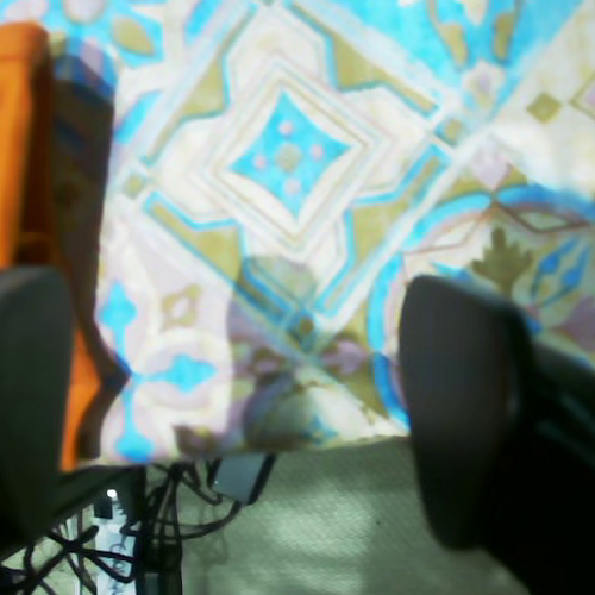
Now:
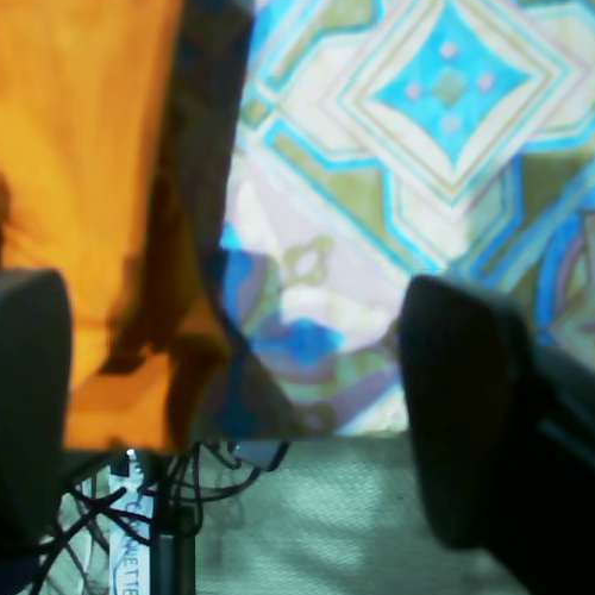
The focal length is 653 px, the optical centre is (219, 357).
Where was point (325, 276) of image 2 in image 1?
[195, 318]
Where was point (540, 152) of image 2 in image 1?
[364, 207]
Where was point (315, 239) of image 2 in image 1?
[187, 288]
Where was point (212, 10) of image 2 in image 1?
[93, 105]
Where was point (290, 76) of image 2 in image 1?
[160, 155]
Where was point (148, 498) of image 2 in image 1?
[130, 537]
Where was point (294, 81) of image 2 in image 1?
[163, 159]
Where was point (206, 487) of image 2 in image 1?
[188, 524]
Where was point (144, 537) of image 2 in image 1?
[126, 575]
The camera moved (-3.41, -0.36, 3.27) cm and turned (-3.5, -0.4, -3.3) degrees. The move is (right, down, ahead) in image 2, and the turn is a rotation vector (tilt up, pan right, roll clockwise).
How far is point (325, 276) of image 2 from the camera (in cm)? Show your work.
Same point in image 1: (195, 318)
Lens distortion: small
Without the rotation = (195, 318) rotated by (3.5, 0.4, 3.3) degrees = (203, 277)
Shift in x = 203 - 325 = -122 px
Pixels from centre = 203 - 219 = -16 px
Depth = (focal length × move right - pixels from centre × move ahead) / shift = (653 × (-3.41) - (-16) × 3.27) / (-122) = (-2226.73 - (-52.32)) / (-122) = -2174.41 / (-122) = 17.8 cm
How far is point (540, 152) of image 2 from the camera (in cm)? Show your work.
Same point in image 1: (364, 207)
Lens distortion: small
Without the rotation = (364, 207) rotated by (3.5, 0.4, 3.3) degrees = (381, 173)
Shift in x = 381 - 540 = -159 px
Pixels from centre = 381 - 219 = 162 px
Depth = (focal length × move right - pixels from centre × move ahead) / shift = (653 × (-3.41) - 162 × 3.27) / (-159) = (-2226.73 - 529.74) / (-159) = -2756.47 / (-159) = 17.3 cm
